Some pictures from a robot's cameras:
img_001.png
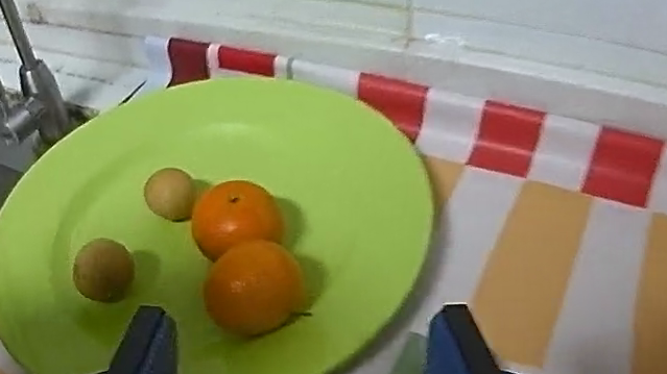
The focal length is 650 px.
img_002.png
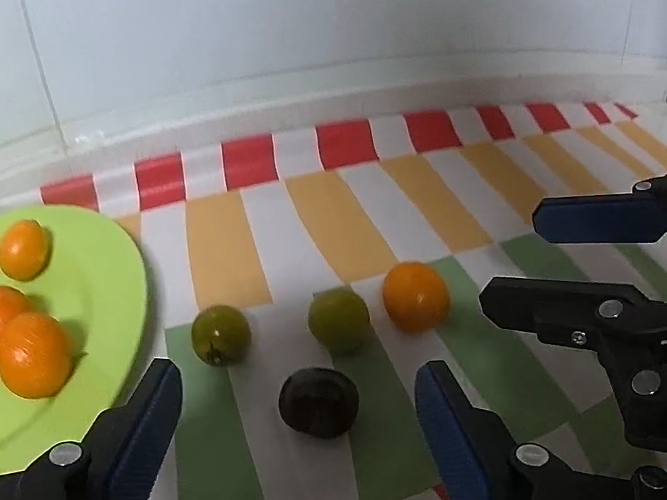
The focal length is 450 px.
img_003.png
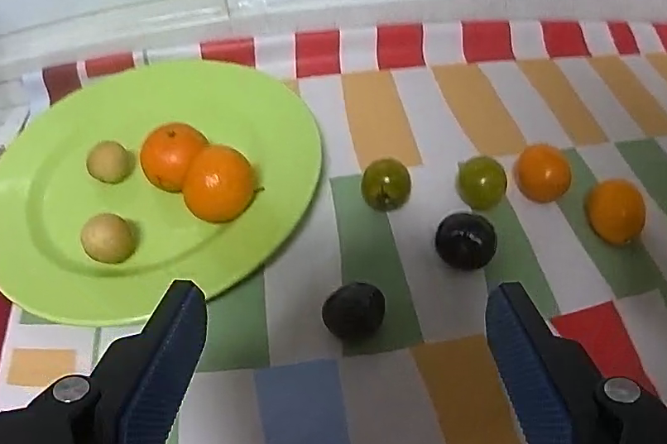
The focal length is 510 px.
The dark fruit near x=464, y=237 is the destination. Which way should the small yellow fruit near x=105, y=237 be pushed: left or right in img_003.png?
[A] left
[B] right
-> [B]
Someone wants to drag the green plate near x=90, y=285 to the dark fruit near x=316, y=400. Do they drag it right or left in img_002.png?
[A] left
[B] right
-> [B]
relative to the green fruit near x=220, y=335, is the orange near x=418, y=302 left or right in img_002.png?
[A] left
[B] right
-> [B]
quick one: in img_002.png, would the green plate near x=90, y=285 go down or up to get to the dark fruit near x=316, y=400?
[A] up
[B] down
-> [B]
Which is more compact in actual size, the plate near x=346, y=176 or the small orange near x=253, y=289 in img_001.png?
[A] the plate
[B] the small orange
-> [B]
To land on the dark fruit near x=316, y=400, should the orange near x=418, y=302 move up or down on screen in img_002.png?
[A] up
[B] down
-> [B]
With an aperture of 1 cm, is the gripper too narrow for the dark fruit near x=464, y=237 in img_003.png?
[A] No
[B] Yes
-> [B]
